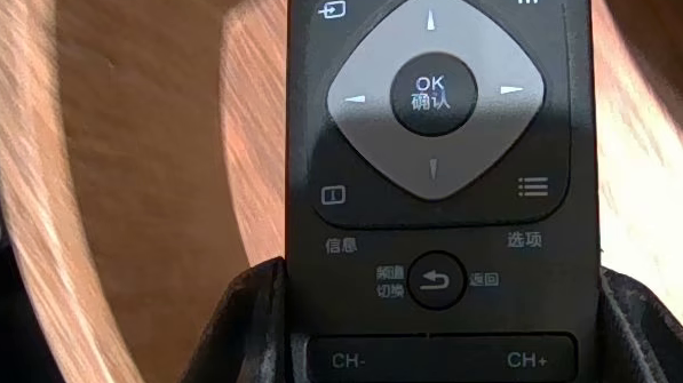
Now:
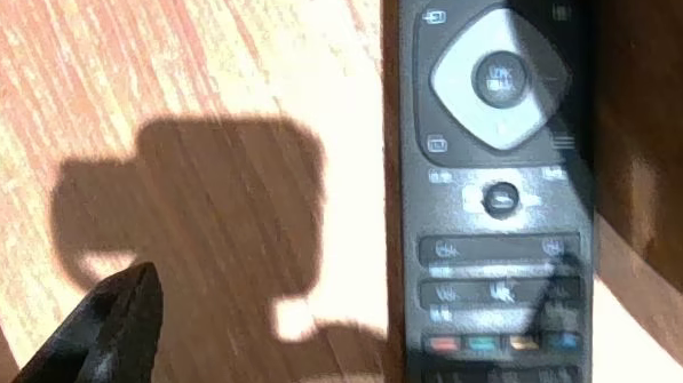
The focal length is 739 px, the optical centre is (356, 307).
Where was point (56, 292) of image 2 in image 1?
hidden
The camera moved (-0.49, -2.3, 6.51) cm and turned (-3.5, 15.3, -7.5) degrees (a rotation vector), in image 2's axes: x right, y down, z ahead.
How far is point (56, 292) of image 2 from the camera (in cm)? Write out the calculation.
In image 1: hidden, so can't triangulate
Depth ≈ 20.6 cm
